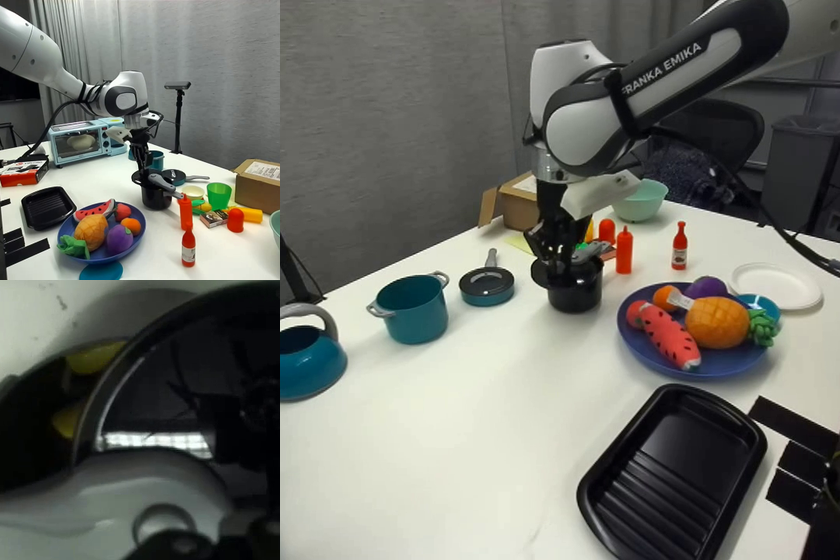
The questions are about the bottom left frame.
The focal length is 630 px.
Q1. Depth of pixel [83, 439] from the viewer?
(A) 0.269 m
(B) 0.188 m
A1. (B)

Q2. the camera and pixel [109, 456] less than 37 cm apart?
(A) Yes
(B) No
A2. (A)

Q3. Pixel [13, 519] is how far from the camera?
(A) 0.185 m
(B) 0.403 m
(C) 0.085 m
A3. (A)

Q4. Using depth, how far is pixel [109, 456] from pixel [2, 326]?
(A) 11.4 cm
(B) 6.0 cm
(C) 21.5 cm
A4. (A)

